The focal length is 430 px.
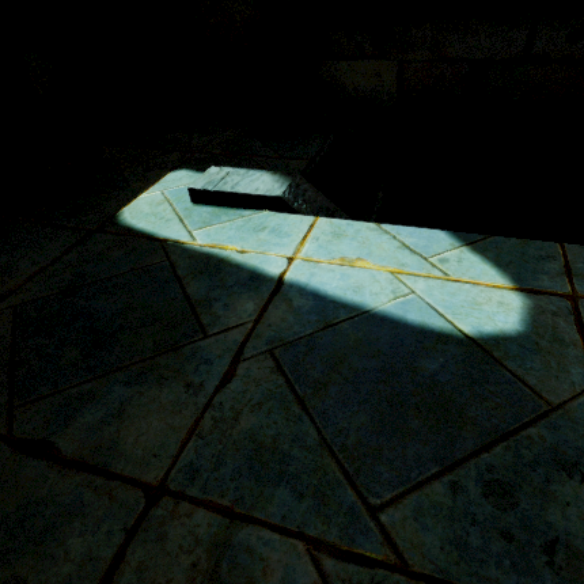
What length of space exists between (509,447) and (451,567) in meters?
0.31

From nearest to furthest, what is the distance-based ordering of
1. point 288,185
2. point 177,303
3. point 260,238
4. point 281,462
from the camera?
1. point 281,462
2. point 177,303
3. point 260,238
4. point 288,185

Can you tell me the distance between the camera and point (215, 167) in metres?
2.19

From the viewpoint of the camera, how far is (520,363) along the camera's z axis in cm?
118

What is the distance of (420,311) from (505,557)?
705 millimetres

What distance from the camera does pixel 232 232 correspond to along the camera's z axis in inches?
72.2

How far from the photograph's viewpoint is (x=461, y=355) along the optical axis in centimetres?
122

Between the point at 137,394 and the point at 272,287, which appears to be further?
the point at 272,287

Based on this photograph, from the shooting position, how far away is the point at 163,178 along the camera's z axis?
7.65ft

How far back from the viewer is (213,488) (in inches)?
38.0

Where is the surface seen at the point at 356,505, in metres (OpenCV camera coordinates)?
(0.13, 0.45, 0.91)

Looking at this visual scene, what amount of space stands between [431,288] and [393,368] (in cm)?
39

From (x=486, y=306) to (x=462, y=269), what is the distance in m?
0.20

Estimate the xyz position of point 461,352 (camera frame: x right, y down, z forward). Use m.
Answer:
(0.48, 0.17, 1.23)

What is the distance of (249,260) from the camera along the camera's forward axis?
166cm

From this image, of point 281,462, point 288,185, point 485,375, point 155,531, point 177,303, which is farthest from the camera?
point 288,185

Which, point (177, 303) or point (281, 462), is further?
point (177, 303)

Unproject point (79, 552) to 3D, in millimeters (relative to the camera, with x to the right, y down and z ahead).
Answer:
(-429, 522, 881)

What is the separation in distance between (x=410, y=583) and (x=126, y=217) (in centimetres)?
178

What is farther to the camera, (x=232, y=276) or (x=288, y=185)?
(x=288, y=185)

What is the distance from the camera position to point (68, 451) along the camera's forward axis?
1064 millimetres

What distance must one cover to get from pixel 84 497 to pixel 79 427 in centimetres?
20

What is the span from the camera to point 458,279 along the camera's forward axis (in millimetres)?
1487
